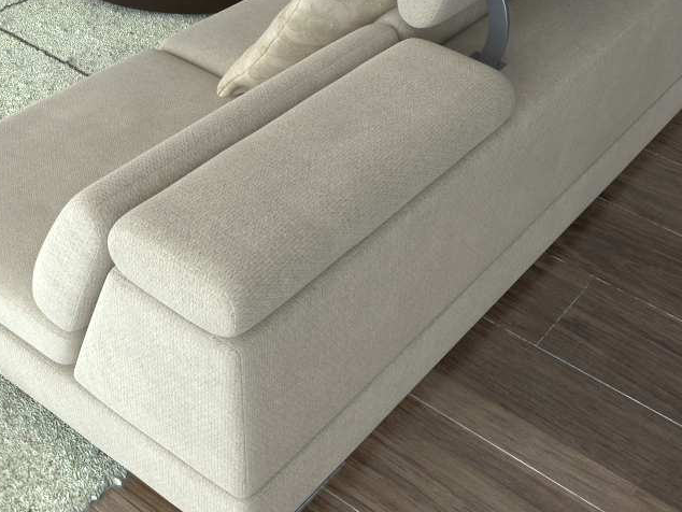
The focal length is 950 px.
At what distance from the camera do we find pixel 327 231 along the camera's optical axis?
1.39 meters

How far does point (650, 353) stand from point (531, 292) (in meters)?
0.31

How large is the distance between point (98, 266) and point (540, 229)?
1111mm

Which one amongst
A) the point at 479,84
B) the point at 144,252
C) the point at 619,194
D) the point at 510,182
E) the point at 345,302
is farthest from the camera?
the point at 619,194

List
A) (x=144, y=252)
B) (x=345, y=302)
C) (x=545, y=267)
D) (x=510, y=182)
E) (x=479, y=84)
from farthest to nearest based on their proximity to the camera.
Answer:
1. (x=545, y=267)
2. (x=510, y=182)
3. (x=479, y=84)
4. (x=345, y=302)
5. (x=144, y=252)

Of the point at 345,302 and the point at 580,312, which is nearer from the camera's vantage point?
the point at 345,302

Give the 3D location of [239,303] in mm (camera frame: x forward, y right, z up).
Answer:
(1289, -136, -64)

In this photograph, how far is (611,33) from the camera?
2.06m

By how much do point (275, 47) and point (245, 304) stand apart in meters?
0.82

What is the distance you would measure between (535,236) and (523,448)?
20.0 inches

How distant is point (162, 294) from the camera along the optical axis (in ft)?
4.48

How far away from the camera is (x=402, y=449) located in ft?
6.35

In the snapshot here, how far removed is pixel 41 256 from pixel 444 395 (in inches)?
35.7

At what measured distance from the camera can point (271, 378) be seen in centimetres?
143

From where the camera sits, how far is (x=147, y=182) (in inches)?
57.2

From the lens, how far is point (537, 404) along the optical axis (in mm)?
2032

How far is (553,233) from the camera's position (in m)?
2.30

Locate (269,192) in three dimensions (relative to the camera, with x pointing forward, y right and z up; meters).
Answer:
(1.42, -0.11, 0.09)

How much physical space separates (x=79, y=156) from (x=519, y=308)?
1045mm

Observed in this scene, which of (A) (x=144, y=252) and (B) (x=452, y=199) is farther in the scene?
(B) (x=452, y=199)

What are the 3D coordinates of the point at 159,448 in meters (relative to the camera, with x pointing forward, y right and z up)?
(1.67, -0.31, -0.33)

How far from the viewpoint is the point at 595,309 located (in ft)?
7.40

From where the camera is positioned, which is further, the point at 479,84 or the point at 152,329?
the point at 479,84
